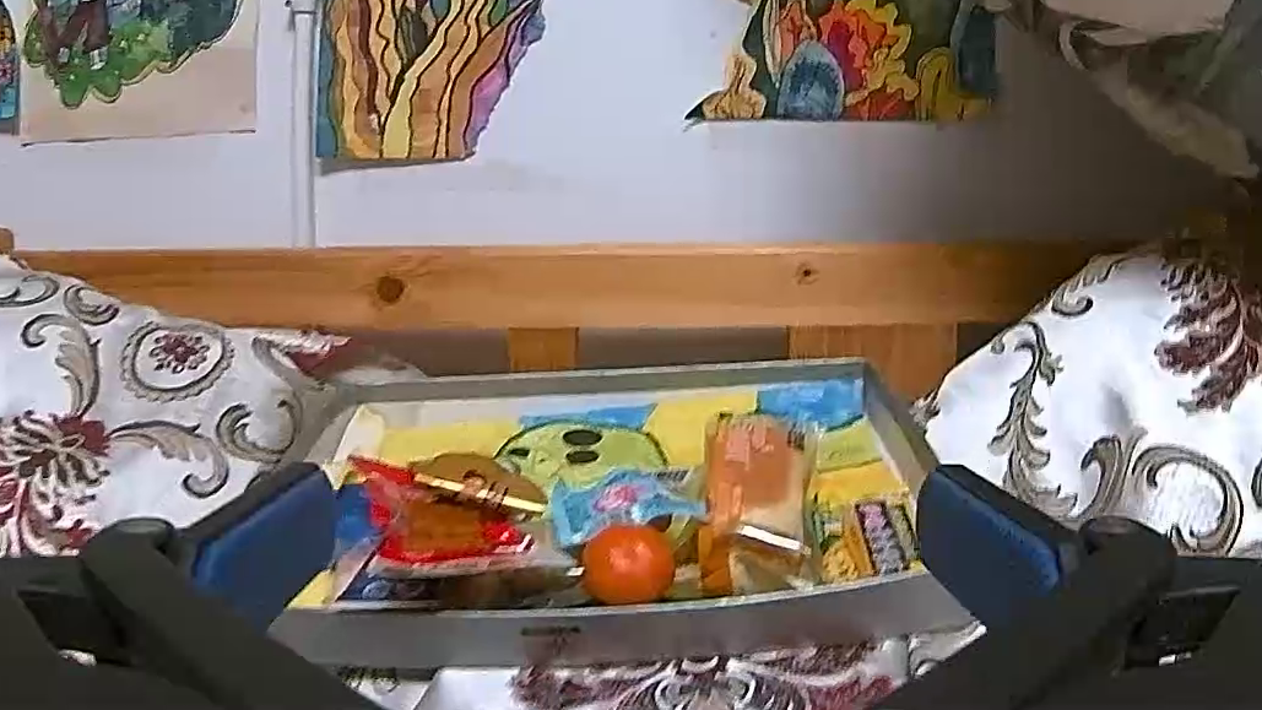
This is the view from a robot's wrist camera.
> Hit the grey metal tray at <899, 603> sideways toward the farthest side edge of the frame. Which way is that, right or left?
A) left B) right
A)
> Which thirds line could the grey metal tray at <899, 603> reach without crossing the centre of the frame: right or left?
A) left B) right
B)
